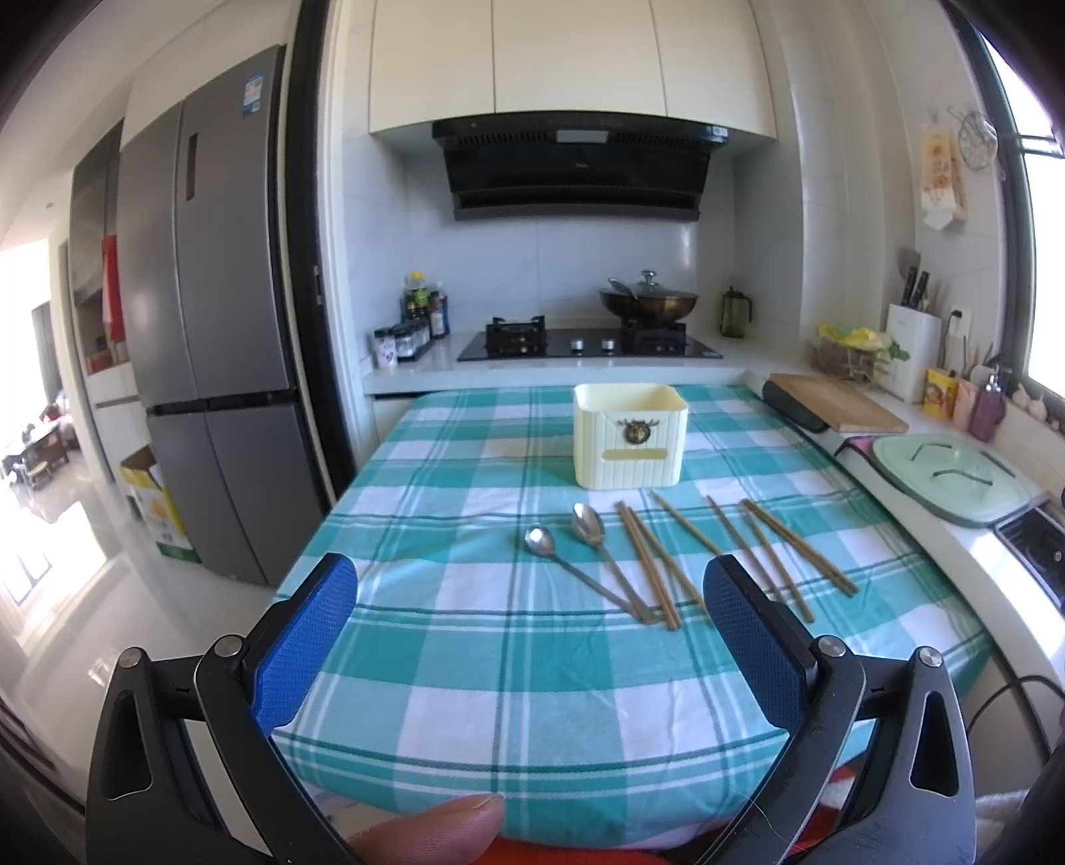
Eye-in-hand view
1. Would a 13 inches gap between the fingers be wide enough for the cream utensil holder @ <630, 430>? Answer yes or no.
yes
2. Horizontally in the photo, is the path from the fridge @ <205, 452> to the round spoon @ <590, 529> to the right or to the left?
right
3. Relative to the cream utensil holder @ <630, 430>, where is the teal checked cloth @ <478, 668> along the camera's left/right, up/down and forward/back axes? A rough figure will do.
left: 7 inches, down: 9 inches, back: 9 inches
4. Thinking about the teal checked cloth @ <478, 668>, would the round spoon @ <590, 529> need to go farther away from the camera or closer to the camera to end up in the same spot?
closer
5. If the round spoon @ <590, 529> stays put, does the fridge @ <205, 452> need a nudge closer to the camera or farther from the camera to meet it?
closer
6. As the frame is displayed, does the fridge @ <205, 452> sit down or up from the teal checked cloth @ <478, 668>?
up
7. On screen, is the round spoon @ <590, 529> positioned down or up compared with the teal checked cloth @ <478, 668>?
up
